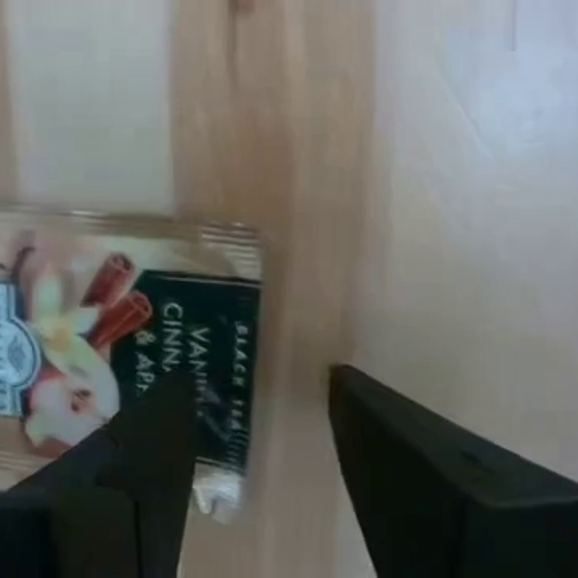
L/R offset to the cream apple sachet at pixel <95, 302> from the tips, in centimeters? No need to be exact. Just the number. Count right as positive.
-4
